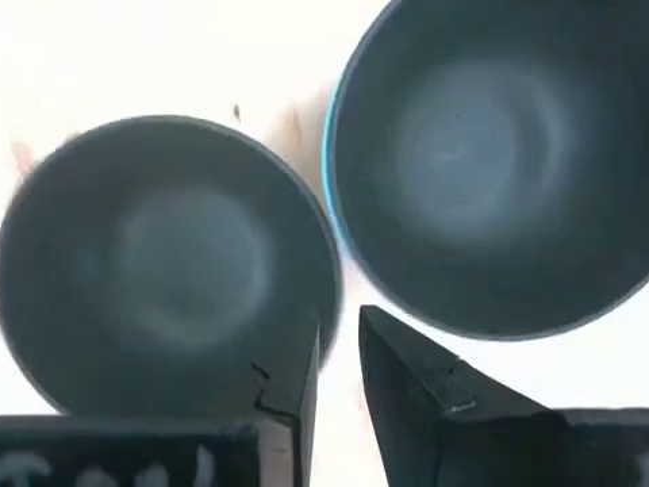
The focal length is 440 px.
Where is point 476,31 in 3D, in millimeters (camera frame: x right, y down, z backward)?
(71, -99, -210)

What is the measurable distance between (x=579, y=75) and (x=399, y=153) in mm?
89

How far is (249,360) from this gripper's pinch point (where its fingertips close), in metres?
0.129

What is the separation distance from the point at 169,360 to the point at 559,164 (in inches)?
8.83

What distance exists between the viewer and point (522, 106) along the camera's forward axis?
23.5 cm

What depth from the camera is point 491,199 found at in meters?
0.243

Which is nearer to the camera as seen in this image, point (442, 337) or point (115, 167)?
point (115, 167)

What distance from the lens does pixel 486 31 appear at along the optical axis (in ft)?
0.692

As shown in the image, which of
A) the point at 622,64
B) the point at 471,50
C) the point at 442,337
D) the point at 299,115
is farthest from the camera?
the point at 442,337

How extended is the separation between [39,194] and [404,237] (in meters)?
0.169

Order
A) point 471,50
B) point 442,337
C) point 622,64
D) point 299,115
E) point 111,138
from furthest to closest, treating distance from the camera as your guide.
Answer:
point 442,337
point 299,115
point 471,50
point 622,64
point 111,138

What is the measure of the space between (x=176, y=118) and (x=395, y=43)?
0.323ft

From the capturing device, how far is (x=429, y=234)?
0.780 ft

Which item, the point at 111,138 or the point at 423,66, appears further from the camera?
the point at 423,66

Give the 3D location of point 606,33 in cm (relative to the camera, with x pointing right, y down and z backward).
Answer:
(12.0, -9.0, -19.5)

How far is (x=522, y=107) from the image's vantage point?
9.25 inches

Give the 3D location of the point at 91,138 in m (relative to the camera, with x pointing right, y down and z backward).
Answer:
(-0.096, -0.043, -0.174)

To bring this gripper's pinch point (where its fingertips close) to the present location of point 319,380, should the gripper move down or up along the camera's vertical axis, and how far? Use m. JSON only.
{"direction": "down", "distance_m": 0.068}

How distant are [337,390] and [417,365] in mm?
221

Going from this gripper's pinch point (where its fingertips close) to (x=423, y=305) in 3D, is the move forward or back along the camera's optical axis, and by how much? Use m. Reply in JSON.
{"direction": "forward", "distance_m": 0.080}

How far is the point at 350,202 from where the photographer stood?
19.6 centimetres

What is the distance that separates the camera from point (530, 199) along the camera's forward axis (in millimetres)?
238

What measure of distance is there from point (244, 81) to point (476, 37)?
12.1 centimetres

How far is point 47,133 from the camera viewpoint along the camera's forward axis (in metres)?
0.235

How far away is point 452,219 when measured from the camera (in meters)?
0.243

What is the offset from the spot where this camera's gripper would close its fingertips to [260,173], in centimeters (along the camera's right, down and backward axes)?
(-3.3, -5.2, -9.4)

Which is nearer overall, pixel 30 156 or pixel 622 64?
pixel 622 64
